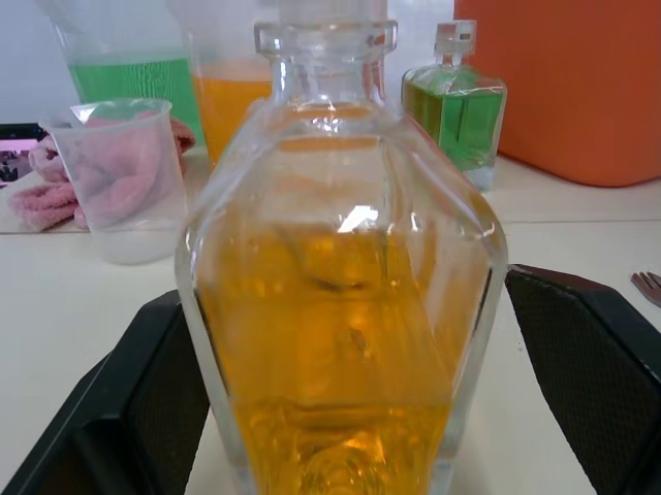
Estimate how far from the lens the spot at (578,188) is. Give it in m. Leave out the unit. 0.35
Which sits further from the lens, the spot at (205,347) or the spot at (461,55)? spot at (461,55)
depth check: the spot at (113,257) vs the spot at (70,29), which is farther spot at (70,29)
Find the distance between the spot at (113,257) and the spot at (90,158). Give it in m. Leave out the unit. 0.06
Estimate the distance from the camera to the spot at (90,158). Give it in m. Leave out the unit. 0.23
What is the distance between the camera and the spot at (135,193) (m)? Leave out the unit. 0.25
